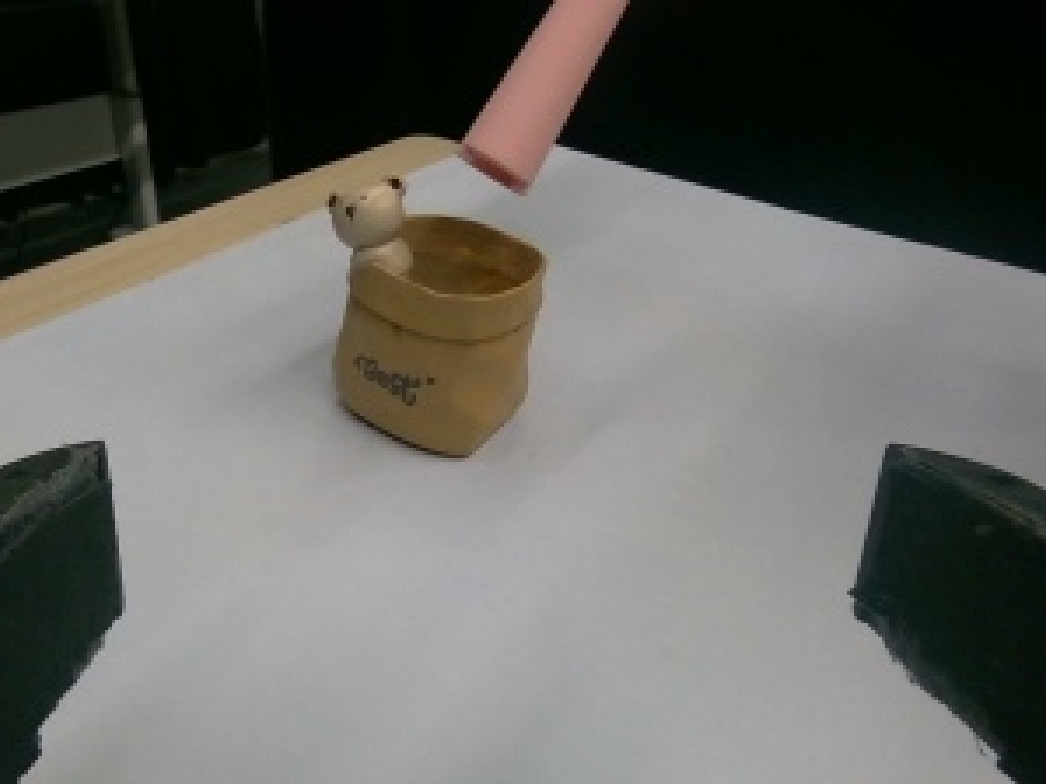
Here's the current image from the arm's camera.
- Planning a pinch grasp: is the small bear pot narrower than the 4 centimetres finger gap?
- nope
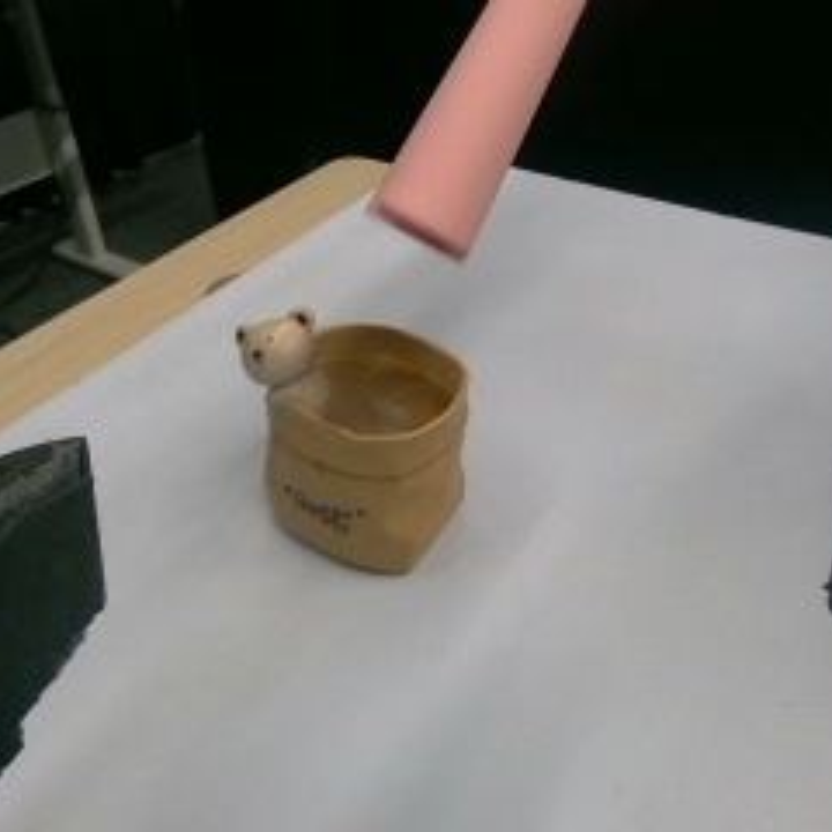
- Planning a pinch grasp: is the pot narrower than the 4 centimetres finger gap?
- nope
